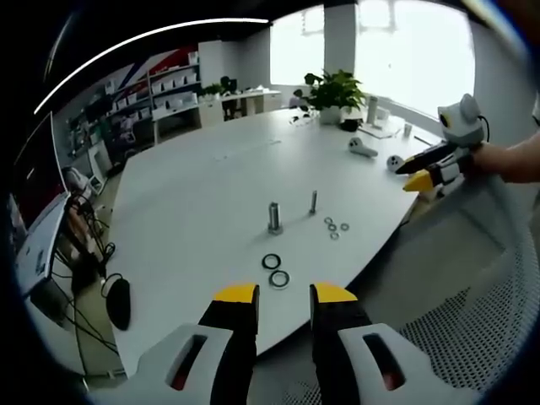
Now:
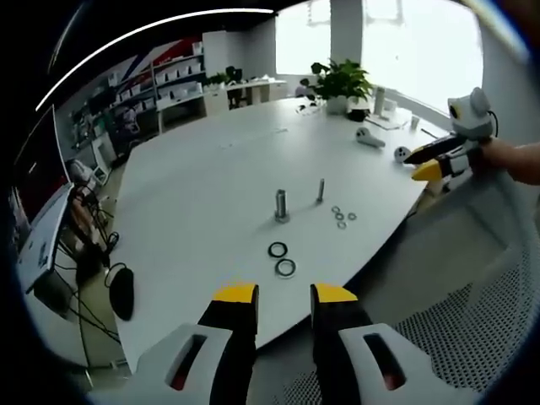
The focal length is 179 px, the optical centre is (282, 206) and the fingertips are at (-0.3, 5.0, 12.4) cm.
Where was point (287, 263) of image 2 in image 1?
[281, 274]
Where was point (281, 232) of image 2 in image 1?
[274, 244]
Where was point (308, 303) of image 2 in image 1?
[307, 304]
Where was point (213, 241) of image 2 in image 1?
[208, 253]
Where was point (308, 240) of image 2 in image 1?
[301, 251]
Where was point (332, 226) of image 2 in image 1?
[325, 237]
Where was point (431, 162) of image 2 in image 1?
[422, 172]
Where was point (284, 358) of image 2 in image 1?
[282, 365]
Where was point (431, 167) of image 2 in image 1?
[422, 177]
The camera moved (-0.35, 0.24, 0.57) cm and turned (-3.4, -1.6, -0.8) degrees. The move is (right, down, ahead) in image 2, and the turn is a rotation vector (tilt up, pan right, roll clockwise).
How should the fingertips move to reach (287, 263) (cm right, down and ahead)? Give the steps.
In image 1: (281, 274)
Lens distortion: small
With the camera's turn undone = (281, 274) rotated by (3.4, 1.6, 0.8) degrees = (285, 262)
Disparity in x = 285 − 287 = -2 px, too small to triangulate
Estimated depth ≈ 29.3 cm
Right of the camera ≈ 0.9 cm
Down from the camera ≈ 9.7 cm
Offset = (right, down, depth) − fingertips = (0.9, 9.7, 29.3) − (-0.3, 5.0, 12.4) = (1.2, 4.7, 16.9) cm
Between the fingers? no
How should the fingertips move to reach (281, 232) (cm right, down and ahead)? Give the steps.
In image 1: (274, 244)
Lens distortion: small
With the camera's turn undone = (274, 244) rotated by (3.4, 1.6, 0.8) degrees = (279, 233)
Disparity in x = 279 − 281 = -2 px, too small to triangulate
Estimated depth ≈ 34.0 cm
Right of the camera = (x − centre x) × depth / focal length = (281 − 282) × 34.0 / 179 = -0.2 cm
Down from the camera = (y − centre y) × depth / focal length = (232 − 206) × 34.0 / 179 = 4.9 cm
Offset = (right, down, depth) − fingertips = (-0.2, 4.9, 34.0) − (-0.3, 5.0, 12.4) = (0.1, -0.1, 21.6) cm
Between the fingers? no
